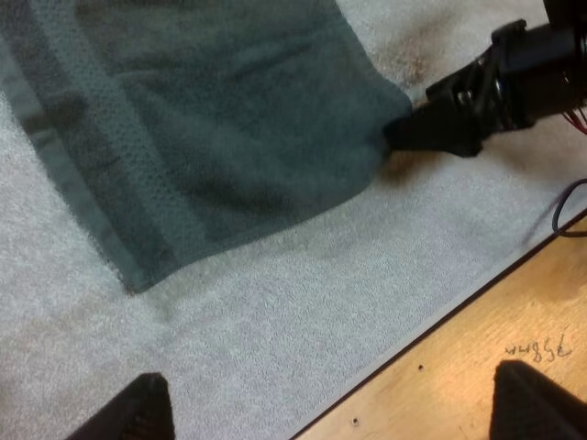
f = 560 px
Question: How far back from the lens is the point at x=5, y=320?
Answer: About 32.0 centimetres

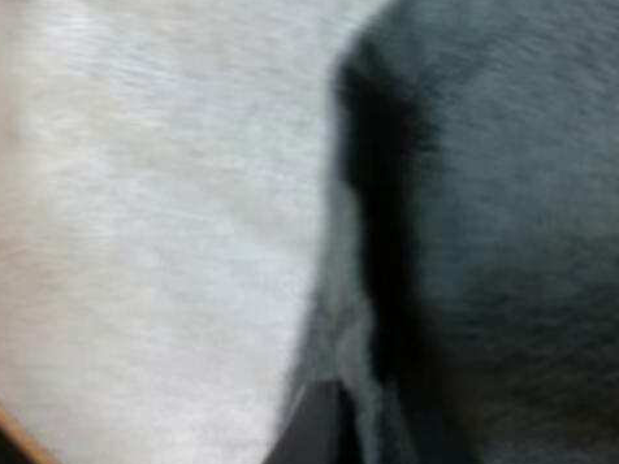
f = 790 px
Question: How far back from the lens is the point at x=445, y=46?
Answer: About 11.8 centimetres

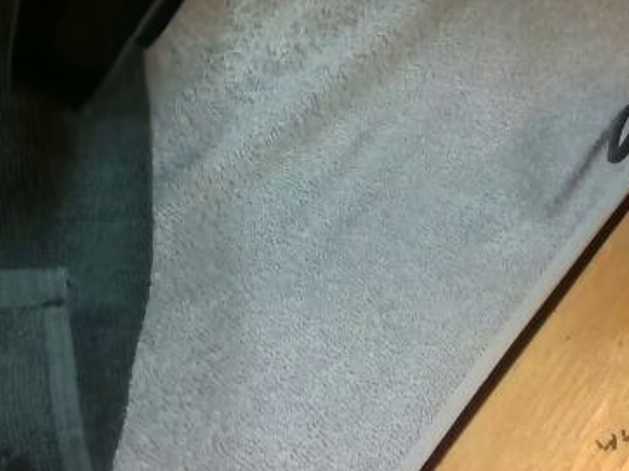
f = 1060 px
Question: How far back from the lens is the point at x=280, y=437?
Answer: About 40.3 centimetres

